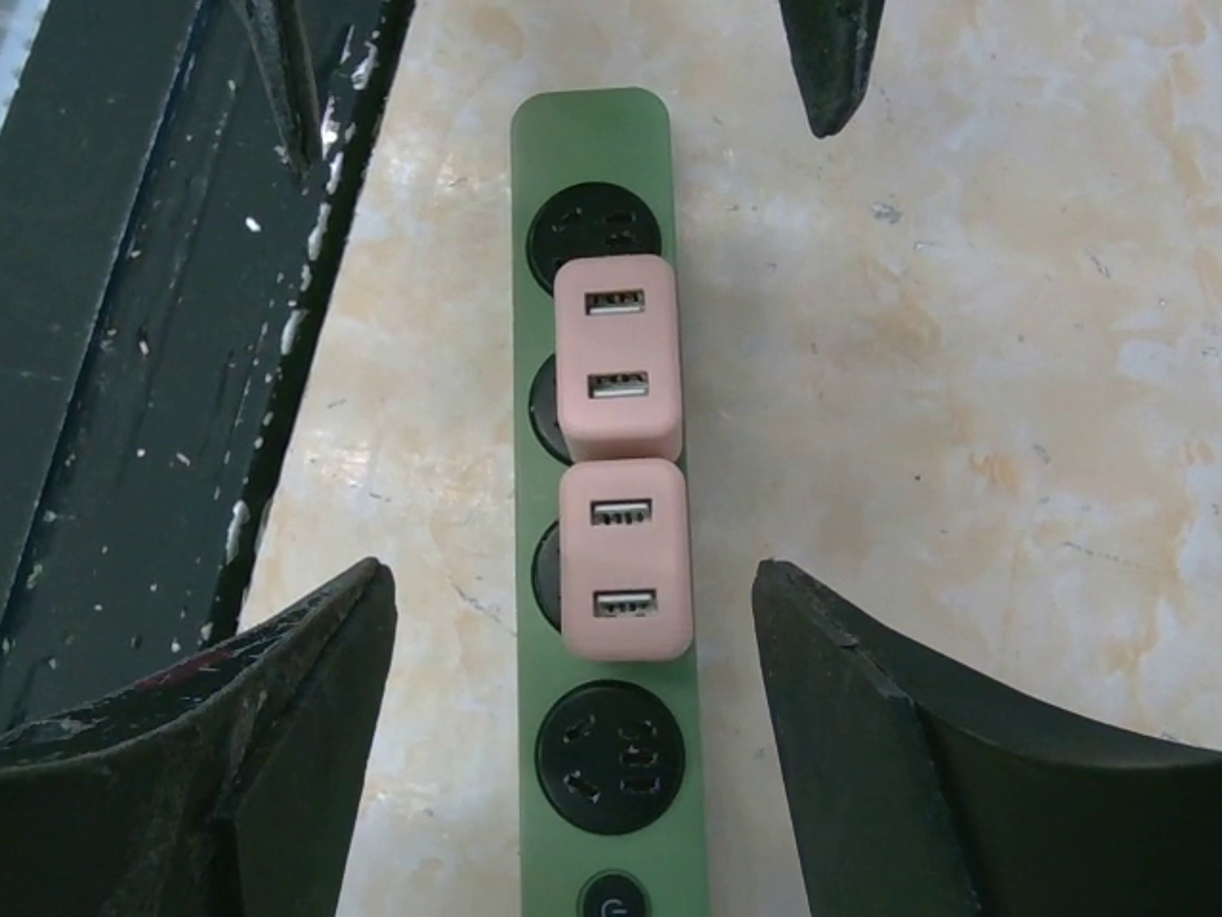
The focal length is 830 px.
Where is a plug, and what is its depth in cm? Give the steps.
Location: (619, 390)
Edge pixels: (616, 257), (620, 457)
Apparent size = sqrt((620 - 616)^2 + (457 - 257)^2) = 200 px
Real size ≈ 4.2 cm
Distance from the camera = focal length * real size / apparent size = 830 * 4.2 / 200 = 17.4 cm
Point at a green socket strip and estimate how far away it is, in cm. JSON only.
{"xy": [590, 138], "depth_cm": 23.2}
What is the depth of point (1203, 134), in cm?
25.1
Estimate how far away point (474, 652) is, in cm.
23.8
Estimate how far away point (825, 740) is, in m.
0.106
